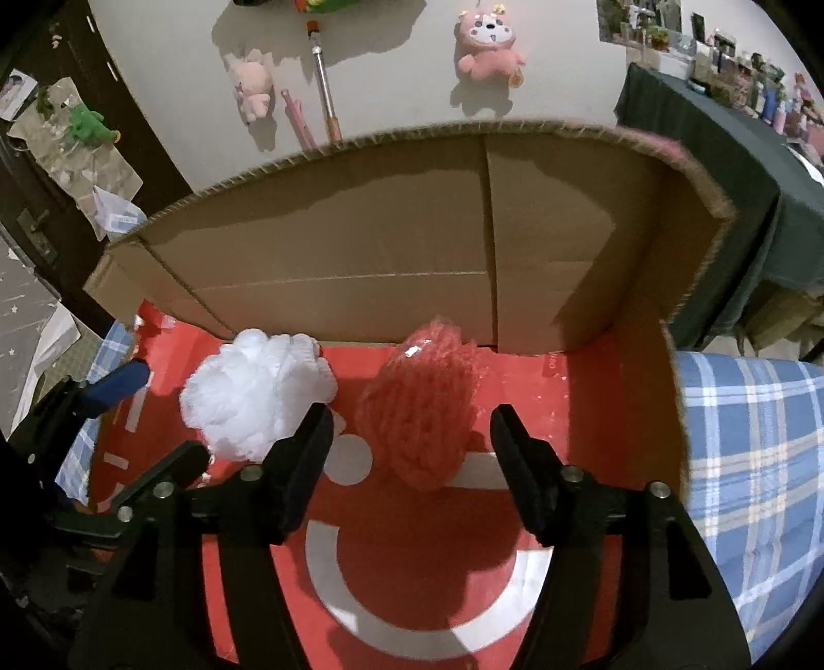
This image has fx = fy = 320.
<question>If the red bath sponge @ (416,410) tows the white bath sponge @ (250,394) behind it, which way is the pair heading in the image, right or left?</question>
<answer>right</answer>
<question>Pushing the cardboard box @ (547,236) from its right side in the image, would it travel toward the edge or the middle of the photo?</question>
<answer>the middle</answer>
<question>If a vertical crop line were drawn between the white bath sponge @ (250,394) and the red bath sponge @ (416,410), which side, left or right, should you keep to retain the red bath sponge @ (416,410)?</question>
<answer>right</answer>
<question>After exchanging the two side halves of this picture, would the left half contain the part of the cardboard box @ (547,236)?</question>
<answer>yes</answer>
